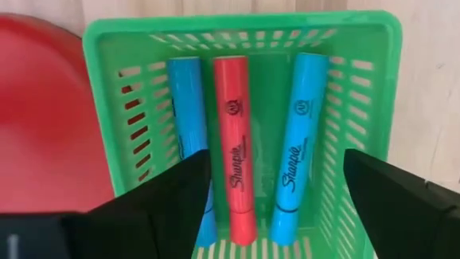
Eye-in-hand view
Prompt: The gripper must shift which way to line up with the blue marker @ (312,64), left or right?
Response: Right

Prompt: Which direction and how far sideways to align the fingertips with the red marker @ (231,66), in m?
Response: 0.023 m left

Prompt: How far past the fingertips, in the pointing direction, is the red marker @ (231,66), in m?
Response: 0.033 m

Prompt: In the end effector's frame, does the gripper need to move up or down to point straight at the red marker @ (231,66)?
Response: Up

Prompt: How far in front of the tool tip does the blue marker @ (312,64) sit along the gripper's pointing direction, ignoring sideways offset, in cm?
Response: 3.3 cm

